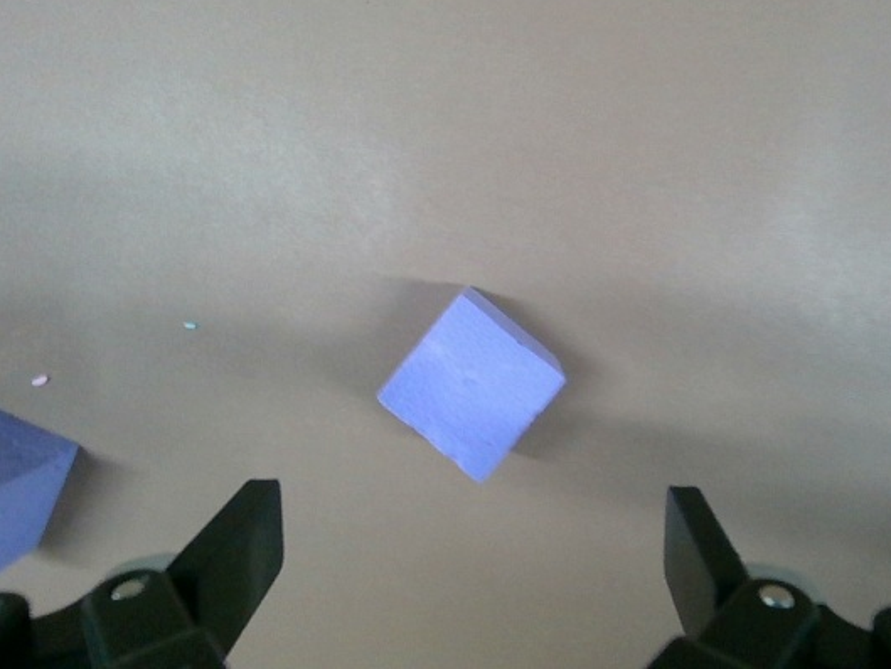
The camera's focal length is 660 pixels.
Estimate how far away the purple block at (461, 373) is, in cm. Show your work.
Real size ≈ 5.7 cm
Endpoints: (422, 341), (526, 427)
Apparent size = √((526 − 422)² + (427 − 341)²) = 135 px
Depth = focal length × real size ÷ apparent size = 660 × 5.7 ÷ 135 = 27.9 cm
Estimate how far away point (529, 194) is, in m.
0.33
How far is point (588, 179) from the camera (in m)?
0.33
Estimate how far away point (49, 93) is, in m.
0.33
